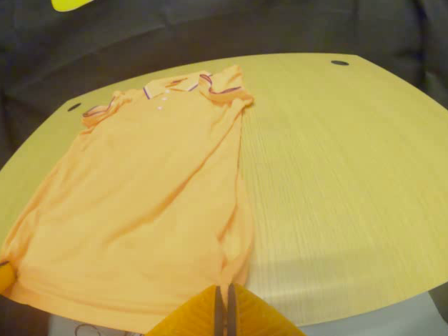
Estimate the camera's range to pixel (156, 156).
a: 11.6in b: 33.8in c: 19.8in d: 6.8in
a
Of pixel (32, 182) and pixel (373, 248), which one is farther from the camera?
a: pixel (32, 182) b: pixel (373, 248)
a
Pixel (322, 29) to pixel (32, 182), how far?
a: 25.6in b: 52.2in c: 36.5in d: 17.9in
c
Determine the distance from pixel (156, 156) to pixel (99, 161).
a: 2.0in b: 4.0in
b
Is distance camera to pixel (322, 29) smaller than 14in?
a: No b: Yes
a
What's the 3D distance pixel (84, 317) to pixel (373, 248)?
a: 5.1in b: 2.5in c: 10.5in
c
Let me know the depth of pixel (99, 161).
a: 12.3in b: 7.6in c: 4.7in d: 19.9in
a
What's the depth to pixel (360, 128)?
a: 35.2in b: 19.8in c: 6.3in d: 11.2in
d
